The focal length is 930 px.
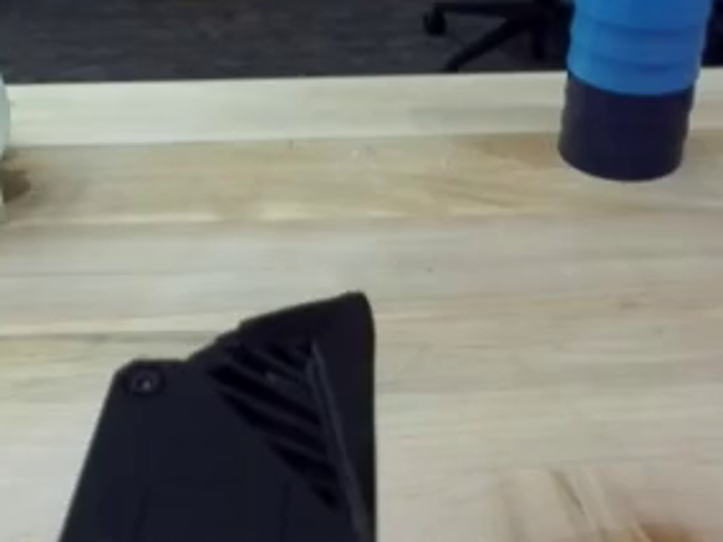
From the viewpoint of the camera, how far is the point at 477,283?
46.7 cm

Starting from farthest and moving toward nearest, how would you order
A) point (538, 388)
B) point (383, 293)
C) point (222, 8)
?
point (222, 8) > point (383, 293) > point (538, 388)

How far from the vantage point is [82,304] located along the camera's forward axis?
463mm

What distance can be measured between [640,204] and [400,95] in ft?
0.629

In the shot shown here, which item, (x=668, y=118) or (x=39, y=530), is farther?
(x=668, y=118)

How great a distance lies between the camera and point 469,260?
0.482m

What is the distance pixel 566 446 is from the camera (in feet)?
1.254

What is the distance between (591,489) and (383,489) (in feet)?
0.268

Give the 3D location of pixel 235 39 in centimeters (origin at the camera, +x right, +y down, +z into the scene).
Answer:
(-39.4, -72.6, 289.2)

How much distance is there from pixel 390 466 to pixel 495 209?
0.638 feet

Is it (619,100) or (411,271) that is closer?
(411,271)

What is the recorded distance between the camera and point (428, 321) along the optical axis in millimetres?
445

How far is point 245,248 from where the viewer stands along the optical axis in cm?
49.7

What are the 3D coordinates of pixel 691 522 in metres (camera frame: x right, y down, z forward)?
(0.124, 0.095, 0.351)

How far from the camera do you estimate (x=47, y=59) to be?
9.223 ft

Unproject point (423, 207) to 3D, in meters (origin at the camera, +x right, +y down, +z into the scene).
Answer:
(0.035, -0.036, 0.522)

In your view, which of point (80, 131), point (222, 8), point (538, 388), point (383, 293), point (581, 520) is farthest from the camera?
point (222, 8)

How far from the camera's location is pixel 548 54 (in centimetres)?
264.2

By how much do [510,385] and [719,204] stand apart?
193 millimetres

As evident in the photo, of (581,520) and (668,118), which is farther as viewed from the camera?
(668,118)

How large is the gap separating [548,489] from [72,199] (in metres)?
0.322

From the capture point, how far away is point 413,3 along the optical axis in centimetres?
307.6

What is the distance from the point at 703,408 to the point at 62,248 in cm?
33.2
